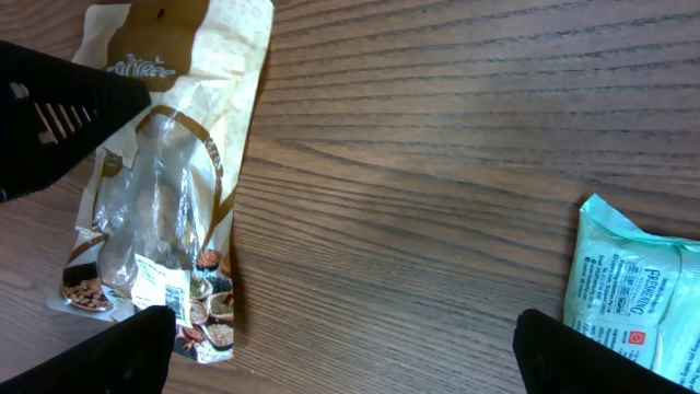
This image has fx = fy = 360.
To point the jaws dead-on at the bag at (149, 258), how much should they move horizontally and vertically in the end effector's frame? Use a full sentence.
The sideways and vertical offset from the gripper's axis to the bag at (149, 258) is 12.4 cm left and 5.7 cm down.

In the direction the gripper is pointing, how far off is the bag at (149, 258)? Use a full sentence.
Along where the gripper points, the separation between its tips and the bag at (149, 258) is 11.2 cm.

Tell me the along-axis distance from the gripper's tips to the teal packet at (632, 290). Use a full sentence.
To be level with the teal packet at (632, 290), the gripper must still advance 3.2 cm.

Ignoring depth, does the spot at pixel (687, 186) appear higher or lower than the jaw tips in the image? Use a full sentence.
In the image, the spot at pixel (687, 186) appears higher than the jaw tips.

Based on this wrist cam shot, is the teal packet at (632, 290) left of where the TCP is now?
No.

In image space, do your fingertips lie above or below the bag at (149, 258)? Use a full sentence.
In the frame, the fingertips are below the bag at (149, 258).

